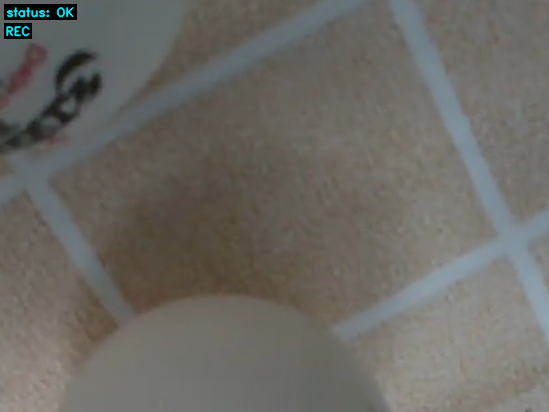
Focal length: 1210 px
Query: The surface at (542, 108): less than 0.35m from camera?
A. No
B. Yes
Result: B.
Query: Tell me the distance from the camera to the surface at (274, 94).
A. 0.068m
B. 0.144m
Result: B.
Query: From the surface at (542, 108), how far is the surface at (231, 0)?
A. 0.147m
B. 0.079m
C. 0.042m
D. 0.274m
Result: C.
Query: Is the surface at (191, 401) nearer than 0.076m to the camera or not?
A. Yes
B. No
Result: B.
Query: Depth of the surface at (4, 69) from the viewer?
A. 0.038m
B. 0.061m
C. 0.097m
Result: C.
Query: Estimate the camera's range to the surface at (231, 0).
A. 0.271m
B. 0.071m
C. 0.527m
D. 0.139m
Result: D.
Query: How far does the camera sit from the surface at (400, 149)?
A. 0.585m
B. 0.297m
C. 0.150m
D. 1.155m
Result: C.
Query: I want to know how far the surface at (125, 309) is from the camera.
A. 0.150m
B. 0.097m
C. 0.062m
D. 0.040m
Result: A.
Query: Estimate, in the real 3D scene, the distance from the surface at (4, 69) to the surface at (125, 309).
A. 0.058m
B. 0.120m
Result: A.
